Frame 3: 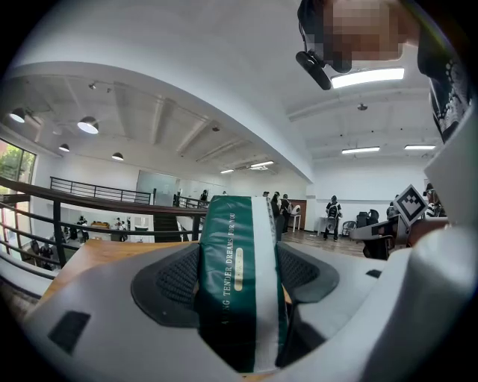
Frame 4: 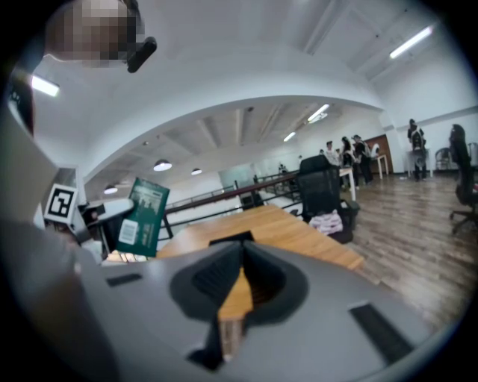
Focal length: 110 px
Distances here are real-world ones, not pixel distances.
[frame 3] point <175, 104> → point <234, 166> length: 4.3 metres
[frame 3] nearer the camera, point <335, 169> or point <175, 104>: point <175, 104>
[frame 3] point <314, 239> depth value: 3.3 metres
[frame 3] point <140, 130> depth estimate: 3.8 metres
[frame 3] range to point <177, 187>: 6.4 metres
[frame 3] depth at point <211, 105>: 1.1 metres
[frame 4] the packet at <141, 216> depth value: 0.2 metres
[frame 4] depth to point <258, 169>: 7.0 metres
